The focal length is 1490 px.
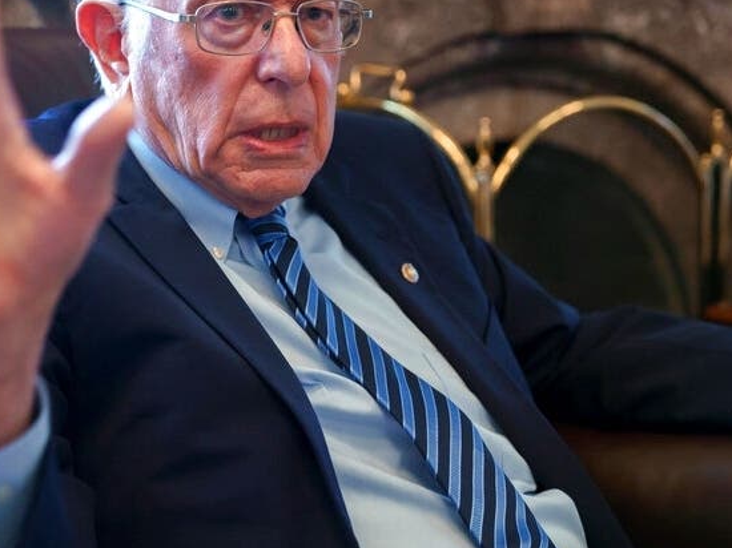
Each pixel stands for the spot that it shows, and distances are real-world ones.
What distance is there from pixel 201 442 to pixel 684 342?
0.60 metres

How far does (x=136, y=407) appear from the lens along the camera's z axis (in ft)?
3.82

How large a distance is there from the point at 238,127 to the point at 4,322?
1.92 ft

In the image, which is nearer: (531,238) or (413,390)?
(413,390)

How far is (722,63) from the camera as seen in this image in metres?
2.81

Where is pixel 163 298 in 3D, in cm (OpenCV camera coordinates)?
(-17, 2, 121)

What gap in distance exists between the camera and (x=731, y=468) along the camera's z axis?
141 centimetres

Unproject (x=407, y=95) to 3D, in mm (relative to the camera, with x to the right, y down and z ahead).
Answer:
(66, -280, 2326)

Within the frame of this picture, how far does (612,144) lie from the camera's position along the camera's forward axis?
2.73 m

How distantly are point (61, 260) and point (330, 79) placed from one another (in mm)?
671

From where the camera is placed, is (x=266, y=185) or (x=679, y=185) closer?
(x=266, y=185)

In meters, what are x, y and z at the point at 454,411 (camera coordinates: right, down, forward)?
(0.08, 0.12, 1.33)

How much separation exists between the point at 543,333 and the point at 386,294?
233 millimetres

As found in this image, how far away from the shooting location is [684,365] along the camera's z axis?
1524 millimetres

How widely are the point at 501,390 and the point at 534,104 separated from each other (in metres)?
1.36

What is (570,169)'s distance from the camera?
2.72m

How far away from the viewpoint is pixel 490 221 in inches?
95.1

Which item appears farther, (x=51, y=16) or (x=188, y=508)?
(x=51, y=16)

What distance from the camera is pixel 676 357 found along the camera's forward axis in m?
1.53

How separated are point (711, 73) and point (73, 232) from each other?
223 centimetres

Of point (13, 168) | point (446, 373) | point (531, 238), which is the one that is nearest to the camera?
point (13, 168)

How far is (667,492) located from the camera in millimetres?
1440

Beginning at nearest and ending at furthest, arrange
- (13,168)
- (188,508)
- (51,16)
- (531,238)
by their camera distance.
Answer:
(13,168), (188,508), (51,16), (531,238)
